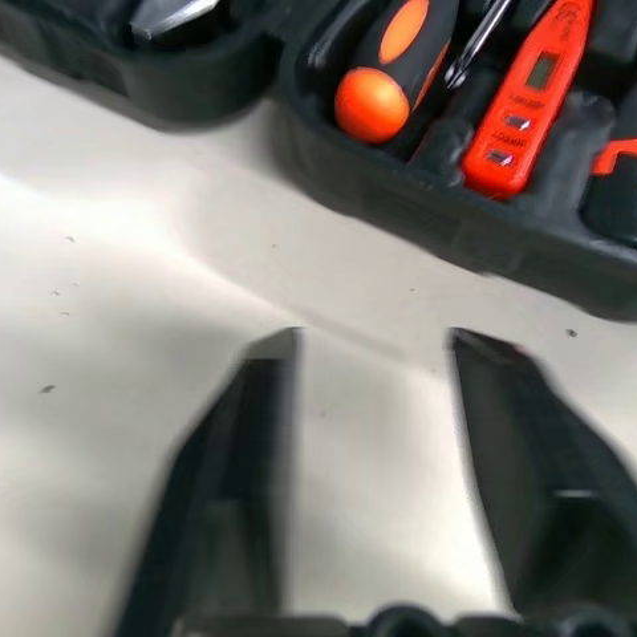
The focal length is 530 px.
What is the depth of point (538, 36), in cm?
15.6
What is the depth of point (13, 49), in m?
0.159
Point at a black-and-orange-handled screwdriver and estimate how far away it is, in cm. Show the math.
Position in the image: (397, 60)
Endpoints: (360, 46), (432, 82)
Apparent span = √((432 - 360)² + (82 - 46)²) = 80 px
True span ≈ 2.3 cm
Depth = focal length · true span / apparent span = 530 · 2.3 / 80 = 15.2 cm
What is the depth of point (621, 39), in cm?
16.0
